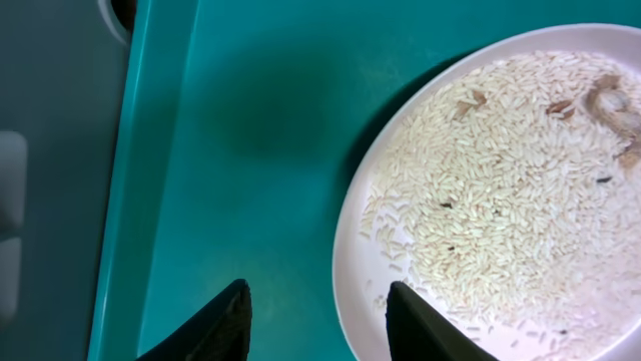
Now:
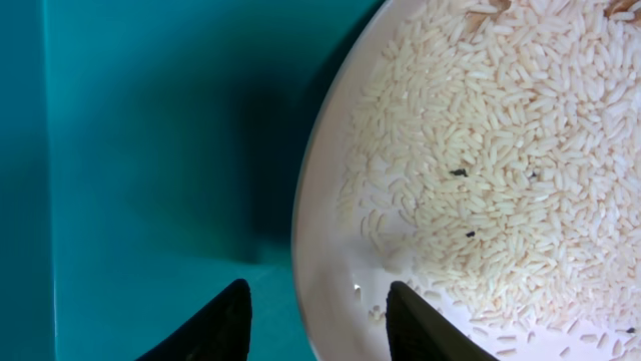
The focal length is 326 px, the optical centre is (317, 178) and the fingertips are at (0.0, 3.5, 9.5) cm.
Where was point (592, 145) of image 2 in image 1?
[535, 195]
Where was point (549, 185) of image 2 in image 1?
[506, 219]
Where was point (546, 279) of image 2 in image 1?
[502, 285]
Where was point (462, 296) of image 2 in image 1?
[442, 293]
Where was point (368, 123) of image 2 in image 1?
[388, 166]
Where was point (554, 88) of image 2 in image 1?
[512, 155]
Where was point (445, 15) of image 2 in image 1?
[444, 103]
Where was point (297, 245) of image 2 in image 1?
[335, 243]
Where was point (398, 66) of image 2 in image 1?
[411, 132]
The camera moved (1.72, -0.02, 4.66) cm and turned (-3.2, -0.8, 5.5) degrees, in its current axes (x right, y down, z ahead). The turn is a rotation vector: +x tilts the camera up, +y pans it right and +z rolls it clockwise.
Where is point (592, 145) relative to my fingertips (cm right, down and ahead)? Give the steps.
In image 1: (535, 195)
Lens distortion: small
With the camera's turn undone = (535, 195) rotated by (3.2, 0.8, -5.5) degrees = (542, 155)
Parallax in x = 542 - 592 = -50 px
Pixels from centre = 542 - 317 = 225 px
Depth = (focal length · move right - pixels from centre · move ahead) / parallax = (326 · 1.72 - 225 · 4.66) / (-50) = (560.72 - 1048.5) / (-50) = -487.78 / (-50) = 9.8 cm
Right of the camera ≈ 8.4 cm
Down from the camera ≈ -1.0 cm
From the fingertips = (right, down, depth) - fingertips = (8.4, -1.0, 9.8) - (0.0, 3.5, 9.5) = (8.4, -4.5, 0.3) cm
Between the fingers? no
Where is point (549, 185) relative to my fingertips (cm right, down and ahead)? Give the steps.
In image 1: (506, 219)
Lens distortion: small
With the camera's turn undone = (506, 219) rotated by (3.2, 0.8, -5.5) degrees = (514, 182)
Parallax in x = 514 - 549 = -35 px
Pixels from centre = 514 - 317 = 197 px
Depth = (focal length · move right - pixels from centre · move ahead) / parallax = (326 · 1.72 - 197 · 4.66) / (-35) = (560.72 - 918.02) / (-35) = -357.3 / (-35) = 10.2 cm
Right of the camera = (x - centre x) · depth / focal length = (549 - 317) · 10.2 / 326 = 7.3 cm
Down from the camera = (y - centre y) · depth / focal length = (185 - 178) · 10.2 / 326 = 0.2 cm
From the fingertips = (right, down, depth) - fingertips = (7.3, 0.2, 10.2) - (0.0, 3.5, 9.5) = (7.3, -3.3, 0.7) cm
Between the fingers? no
